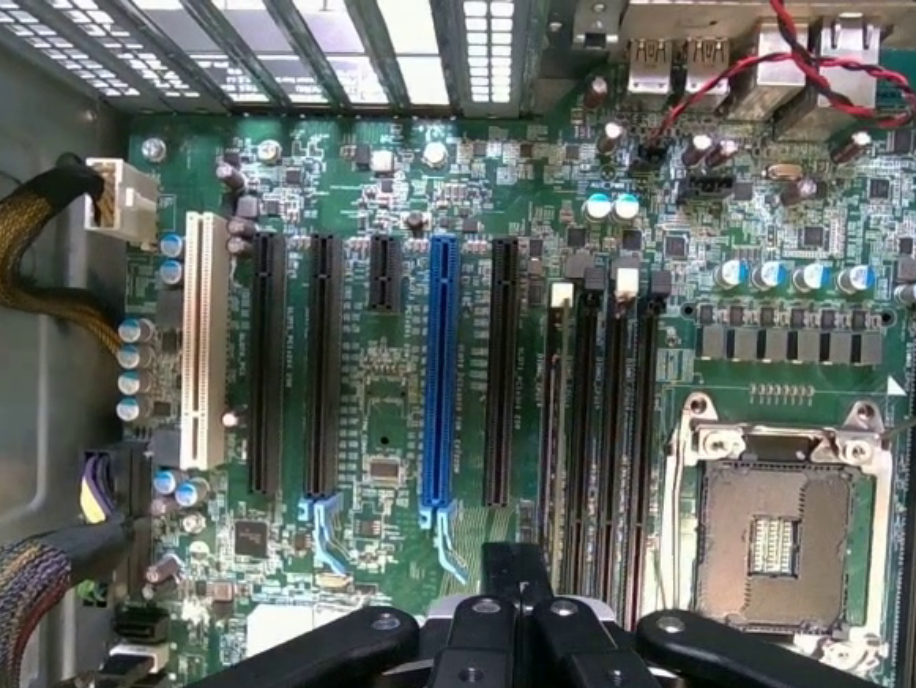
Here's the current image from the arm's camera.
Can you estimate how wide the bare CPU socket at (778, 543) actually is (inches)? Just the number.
1.9

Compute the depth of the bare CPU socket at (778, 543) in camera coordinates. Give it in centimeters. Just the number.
21.1

